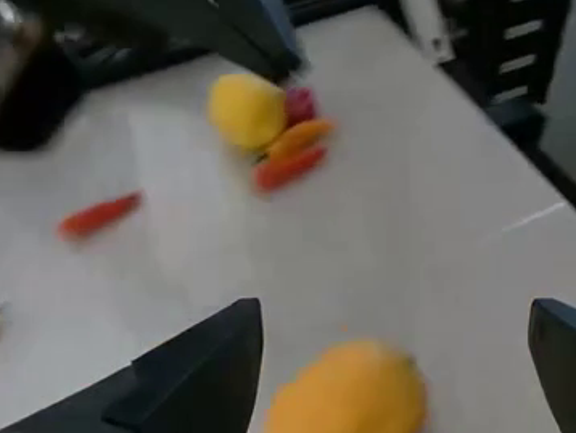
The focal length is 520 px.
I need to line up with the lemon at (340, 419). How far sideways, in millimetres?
Left: 15 mm
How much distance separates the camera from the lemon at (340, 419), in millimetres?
209 mm
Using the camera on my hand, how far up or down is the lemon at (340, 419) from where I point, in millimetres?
Down: 84 mm
